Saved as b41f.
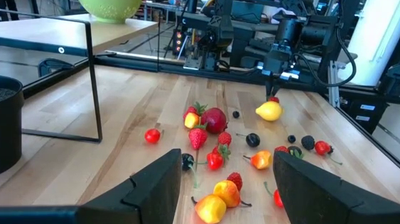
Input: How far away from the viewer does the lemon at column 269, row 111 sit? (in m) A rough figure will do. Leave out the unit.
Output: 0.51
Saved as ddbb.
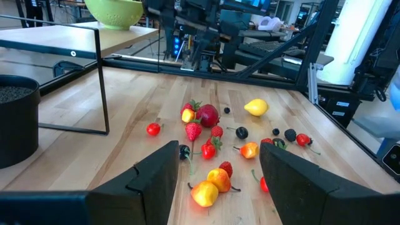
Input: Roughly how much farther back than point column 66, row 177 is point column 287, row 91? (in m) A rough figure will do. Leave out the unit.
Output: 0.43
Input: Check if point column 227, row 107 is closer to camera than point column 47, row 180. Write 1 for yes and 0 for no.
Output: 0
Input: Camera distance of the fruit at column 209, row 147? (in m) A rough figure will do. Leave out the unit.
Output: 0.36
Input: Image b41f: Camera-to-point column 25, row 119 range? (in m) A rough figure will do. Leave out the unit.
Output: 0.42
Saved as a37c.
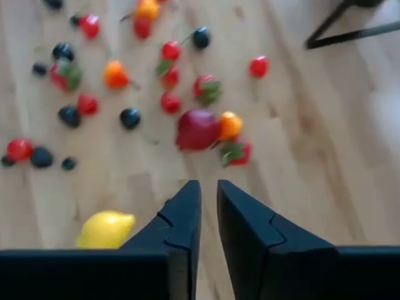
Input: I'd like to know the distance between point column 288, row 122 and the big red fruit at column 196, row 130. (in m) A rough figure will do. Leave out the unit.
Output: 0.13
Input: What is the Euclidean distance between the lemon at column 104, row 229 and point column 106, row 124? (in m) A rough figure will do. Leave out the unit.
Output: 0.12
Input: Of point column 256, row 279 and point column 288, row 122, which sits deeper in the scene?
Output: point column 288, row 122
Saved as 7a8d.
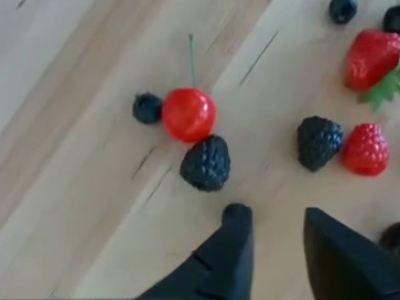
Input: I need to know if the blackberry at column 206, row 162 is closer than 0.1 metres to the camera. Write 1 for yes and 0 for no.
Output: 0
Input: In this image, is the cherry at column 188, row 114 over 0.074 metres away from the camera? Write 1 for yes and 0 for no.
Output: 1
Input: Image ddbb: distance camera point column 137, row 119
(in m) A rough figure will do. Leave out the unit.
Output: 0.44
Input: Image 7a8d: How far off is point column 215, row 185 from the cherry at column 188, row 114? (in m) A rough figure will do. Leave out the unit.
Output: 0.04
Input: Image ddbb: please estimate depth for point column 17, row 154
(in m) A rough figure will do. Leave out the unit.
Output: 0.29
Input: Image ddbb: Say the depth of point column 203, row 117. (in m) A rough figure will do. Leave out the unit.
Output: 0.44
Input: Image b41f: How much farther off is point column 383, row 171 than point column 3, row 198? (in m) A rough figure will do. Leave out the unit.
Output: 0.13
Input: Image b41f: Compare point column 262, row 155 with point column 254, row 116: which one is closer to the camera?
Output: point column 262, row 155
